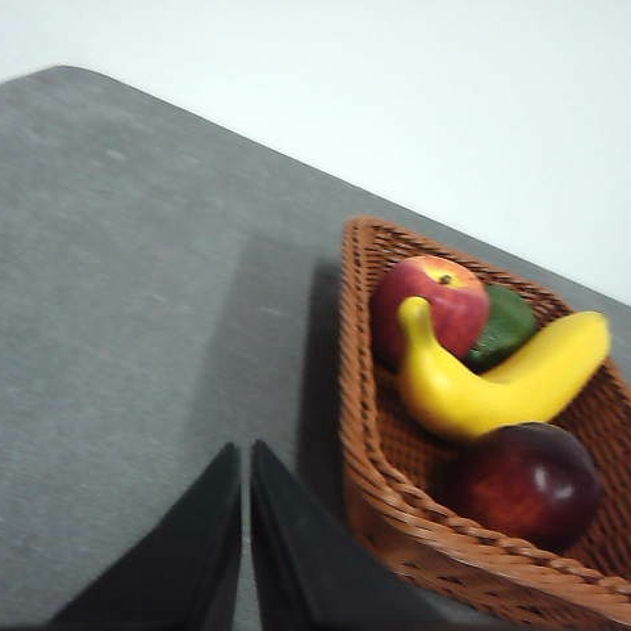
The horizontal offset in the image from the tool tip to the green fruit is 16.8 cm right.
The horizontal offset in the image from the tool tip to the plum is 11.9 cm right.
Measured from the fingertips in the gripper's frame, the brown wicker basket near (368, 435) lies 4.8 cm right, 5.7 cm down and 10.1 cm forward.
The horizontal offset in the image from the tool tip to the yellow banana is 14.2 cm right.
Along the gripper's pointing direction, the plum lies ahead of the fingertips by 10.9 cm.
